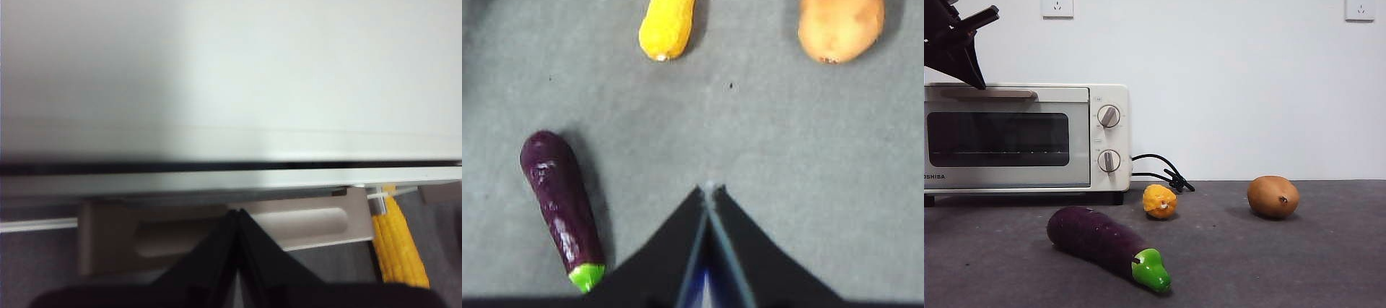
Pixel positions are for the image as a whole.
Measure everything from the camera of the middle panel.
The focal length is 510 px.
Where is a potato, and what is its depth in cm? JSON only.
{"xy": [840, 9], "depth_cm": 37.8}
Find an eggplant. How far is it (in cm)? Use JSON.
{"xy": [562, 209], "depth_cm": 43.7}
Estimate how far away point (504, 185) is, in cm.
51.7
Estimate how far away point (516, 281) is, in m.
0.467
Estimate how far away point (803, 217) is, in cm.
38.5
